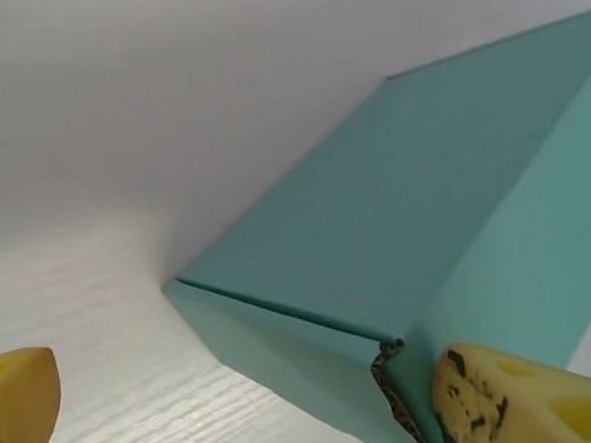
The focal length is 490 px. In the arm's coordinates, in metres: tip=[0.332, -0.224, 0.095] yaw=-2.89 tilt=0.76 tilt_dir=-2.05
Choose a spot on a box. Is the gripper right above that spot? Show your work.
Box: pixel (408, 228)
Spot straight below the gripper: (116, 309)
Offset right in the picture ≈ 0.041 m
Offset up in the picture ≈ 0.028 m
Picture right, in the arm's axes = (cos(yaw), sin(yaw)) = (cos(-2.89), sin(-2.89)) = (-0.969, -0.249)
Picture up, in the arm's axes = (-sin(yaw), cos(yaw)) = (0.249, -0.969)
Move = offset right × picture right + offset up × picture up = 0.041 × (-0.969, -0.249) + 0.028 × (0.249, -0.969) = (-0.033, -0.037) m
Target = tip + move = (0.332, -0.224) + (-0.033, -0.037) = (0.299, -0.261) m
Length of the move = √((-0.033)² + (-0.037)²) = 0.050 m
Lined up (within 0.02 m)? 0.050 ≥ 0.02, so no
